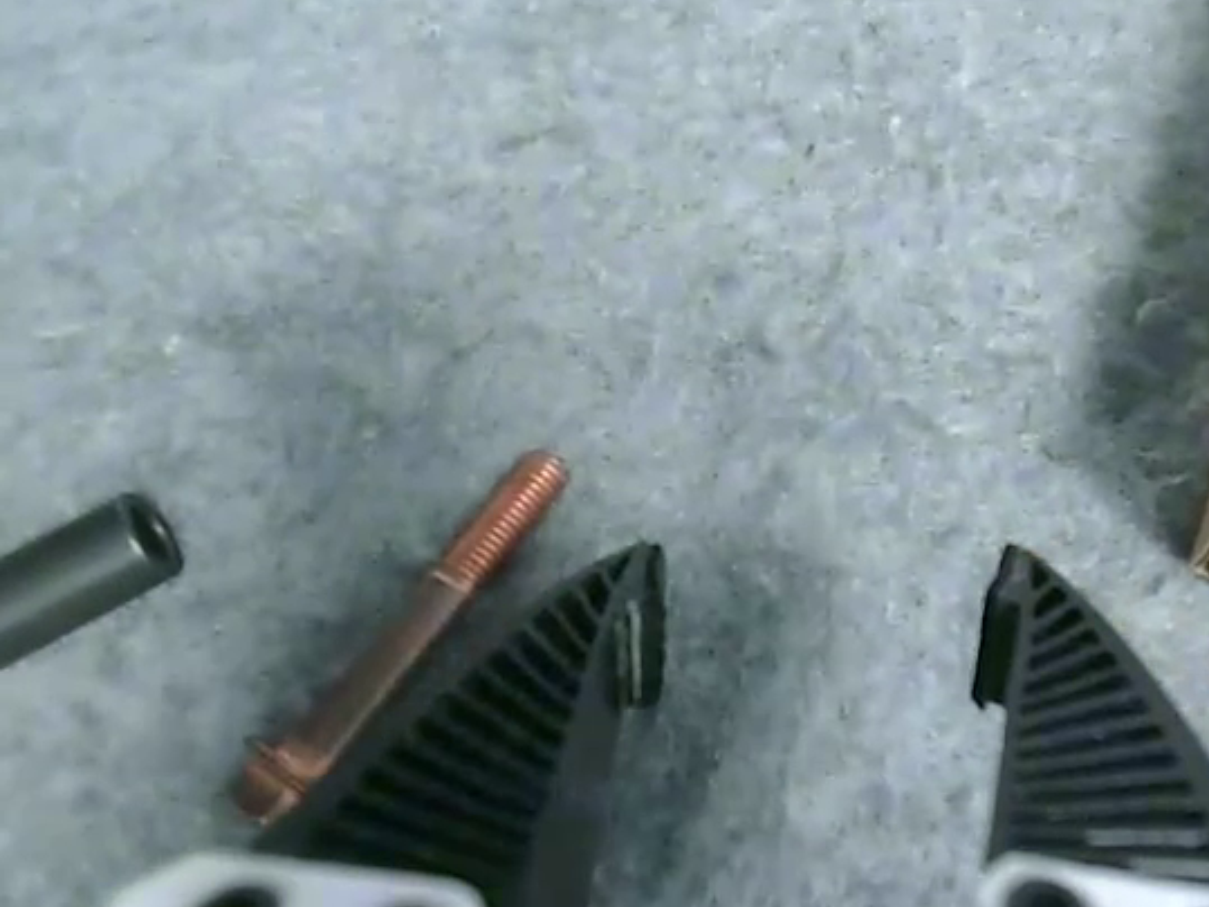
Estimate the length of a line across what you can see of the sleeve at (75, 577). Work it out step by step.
Physical size ≈ 1.7 cm
Opposite edges: (50, 531), (97, 618)
Size in the image = √((97 - 50)² + (618 - 531)²) = 99 px
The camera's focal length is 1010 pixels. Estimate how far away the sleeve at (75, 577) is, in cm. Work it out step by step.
Depth = focal length × physical size / size in the image = 1010 × 1.7 / 99 = 17.3 cm
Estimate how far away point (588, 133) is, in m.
0.22
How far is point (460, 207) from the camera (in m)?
0.22
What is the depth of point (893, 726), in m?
0.16
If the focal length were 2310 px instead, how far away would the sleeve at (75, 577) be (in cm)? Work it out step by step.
Depth = focal length × physical size / size in the image = 2310 × 1.7 / 99 = 39.7 cm
